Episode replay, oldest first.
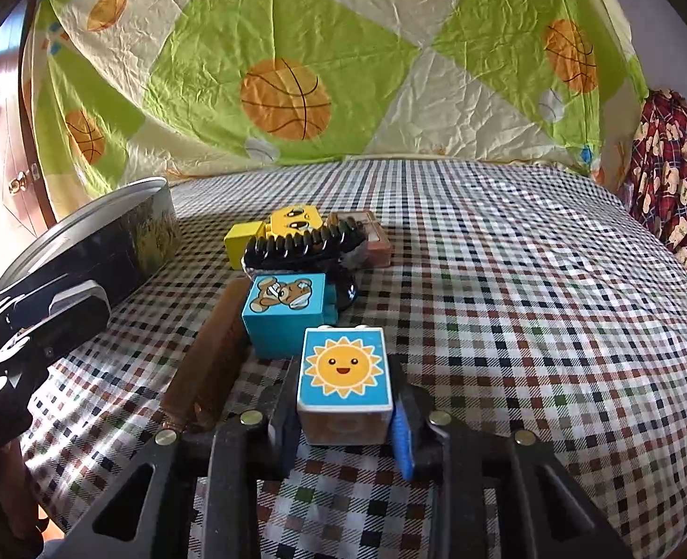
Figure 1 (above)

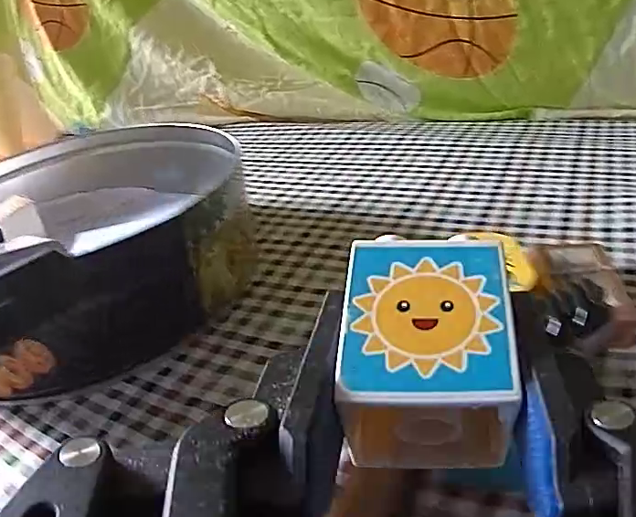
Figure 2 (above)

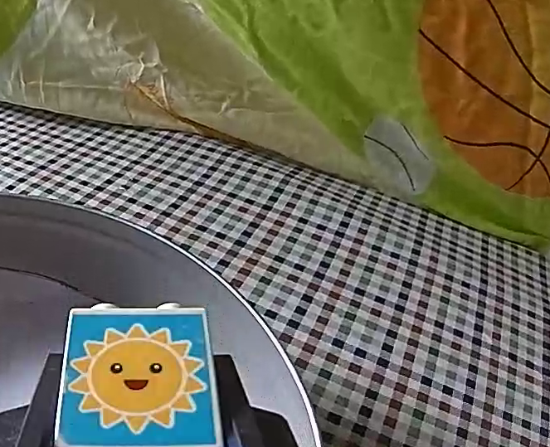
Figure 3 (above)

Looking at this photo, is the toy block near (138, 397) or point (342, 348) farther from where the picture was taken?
Point (342, 348).
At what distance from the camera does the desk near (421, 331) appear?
296 millimetres.
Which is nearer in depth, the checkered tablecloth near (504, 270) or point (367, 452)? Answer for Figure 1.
Point (367, 452).
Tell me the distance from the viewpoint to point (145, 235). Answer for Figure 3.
224 millimetres.
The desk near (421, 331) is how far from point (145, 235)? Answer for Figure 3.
175 millimetres.
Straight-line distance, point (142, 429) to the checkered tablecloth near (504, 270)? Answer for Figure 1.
250 millimetres.
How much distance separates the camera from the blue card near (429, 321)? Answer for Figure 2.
99 millimetres.
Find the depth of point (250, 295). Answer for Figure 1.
137 millimetres.
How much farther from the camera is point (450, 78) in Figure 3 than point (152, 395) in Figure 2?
71 millimetres.
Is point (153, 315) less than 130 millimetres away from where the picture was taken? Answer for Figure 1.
No.
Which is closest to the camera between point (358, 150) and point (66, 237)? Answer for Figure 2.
Point (66, 237).
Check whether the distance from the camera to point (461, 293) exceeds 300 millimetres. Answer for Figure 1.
No.
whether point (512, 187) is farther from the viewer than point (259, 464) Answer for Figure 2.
Yes.
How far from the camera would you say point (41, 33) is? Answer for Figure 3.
389 millimetres.
